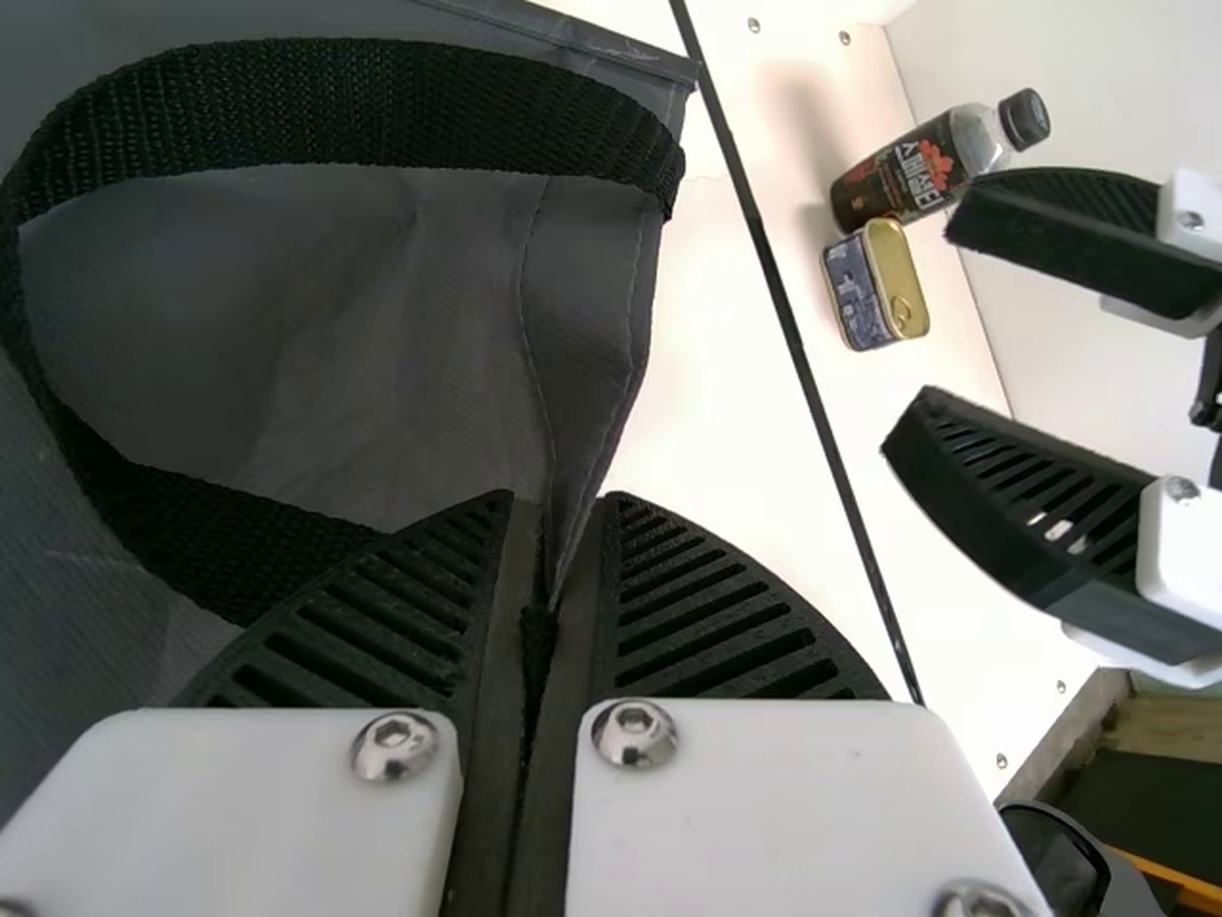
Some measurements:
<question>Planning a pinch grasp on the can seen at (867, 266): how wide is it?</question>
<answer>6.6 centimetres</answer>
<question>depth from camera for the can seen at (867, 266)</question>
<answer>58.2 centimetres</answer>
